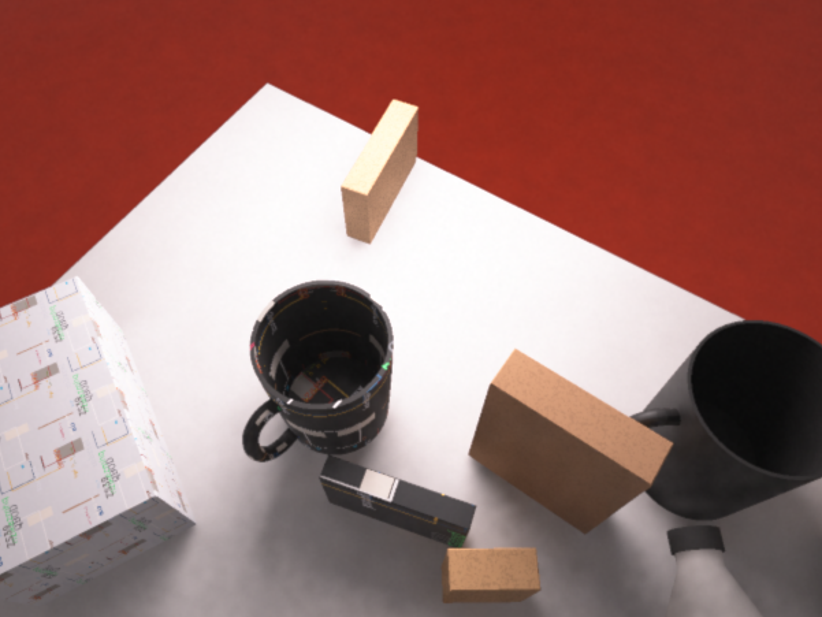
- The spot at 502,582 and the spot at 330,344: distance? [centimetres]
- 19.8 cm
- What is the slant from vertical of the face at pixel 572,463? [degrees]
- 0°
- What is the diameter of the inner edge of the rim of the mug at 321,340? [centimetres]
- 7.8 cm
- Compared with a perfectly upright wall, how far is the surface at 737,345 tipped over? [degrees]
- 1°
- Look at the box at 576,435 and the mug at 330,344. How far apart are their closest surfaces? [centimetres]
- 5.7 cm
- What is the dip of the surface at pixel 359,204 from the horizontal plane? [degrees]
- 90°
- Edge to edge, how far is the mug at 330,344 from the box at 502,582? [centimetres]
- 9.0 cm
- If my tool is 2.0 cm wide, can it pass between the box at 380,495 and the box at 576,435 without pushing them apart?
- yes
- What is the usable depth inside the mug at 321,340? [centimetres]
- 9.7 cm
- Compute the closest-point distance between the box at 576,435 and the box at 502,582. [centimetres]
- 4.2 cm
